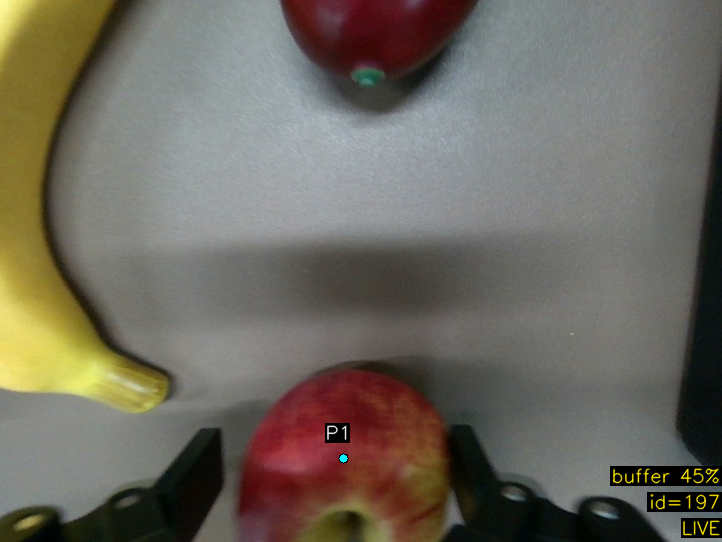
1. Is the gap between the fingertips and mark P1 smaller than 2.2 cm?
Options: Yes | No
No
